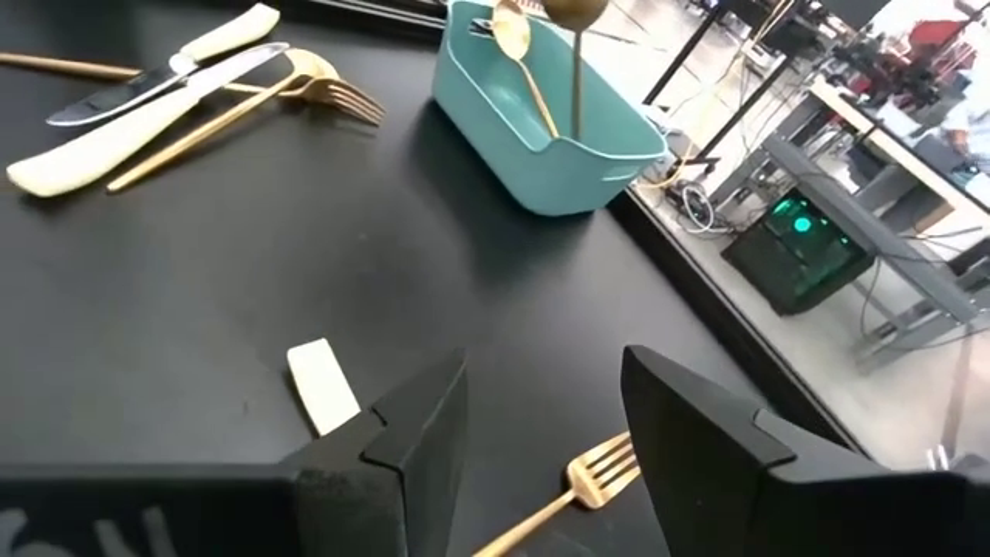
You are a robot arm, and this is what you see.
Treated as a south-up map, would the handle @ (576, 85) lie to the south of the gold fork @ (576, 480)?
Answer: yes
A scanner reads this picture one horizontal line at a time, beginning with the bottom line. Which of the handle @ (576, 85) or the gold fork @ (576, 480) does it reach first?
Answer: the gold fork
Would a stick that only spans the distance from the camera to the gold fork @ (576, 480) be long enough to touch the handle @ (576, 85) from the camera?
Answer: no
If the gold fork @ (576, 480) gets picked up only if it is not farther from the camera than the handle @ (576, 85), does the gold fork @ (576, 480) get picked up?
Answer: yes
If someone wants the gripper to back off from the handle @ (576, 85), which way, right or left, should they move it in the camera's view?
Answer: left
